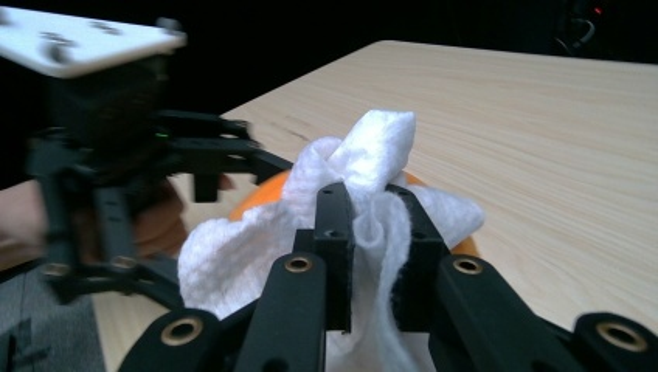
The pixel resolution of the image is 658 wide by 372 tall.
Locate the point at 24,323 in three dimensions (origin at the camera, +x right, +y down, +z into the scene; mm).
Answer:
(-1068, 482, 1177)

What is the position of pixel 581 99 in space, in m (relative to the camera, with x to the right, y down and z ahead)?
(0.273, -0.093, 0.362)

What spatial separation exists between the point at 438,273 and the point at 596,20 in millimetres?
2031

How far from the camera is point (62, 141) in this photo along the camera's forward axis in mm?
169

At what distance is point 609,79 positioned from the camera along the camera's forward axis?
1.256ft

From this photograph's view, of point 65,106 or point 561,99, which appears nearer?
point 65,106

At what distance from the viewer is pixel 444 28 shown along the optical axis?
149.1 cm

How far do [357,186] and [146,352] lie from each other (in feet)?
0.219

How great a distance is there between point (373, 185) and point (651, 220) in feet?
0.798

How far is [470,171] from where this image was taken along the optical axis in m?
0.307

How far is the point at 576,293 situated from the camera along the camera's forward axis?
0.198m

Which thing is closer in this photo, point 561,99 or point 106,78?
point 106,78

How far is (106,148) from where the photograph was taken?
172mm

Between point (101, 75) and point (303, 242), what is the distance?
142mm

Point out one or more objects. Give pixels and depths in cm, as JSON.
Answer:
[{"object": "bunched white textured wipe", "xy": [373, 155], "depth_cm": 10.7}]

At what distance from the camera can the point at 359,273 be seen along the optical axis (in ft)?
0.274

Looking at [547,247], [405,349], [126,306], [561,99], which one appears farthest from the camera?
[561,99]

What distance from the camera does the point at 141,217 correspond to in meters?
0.191
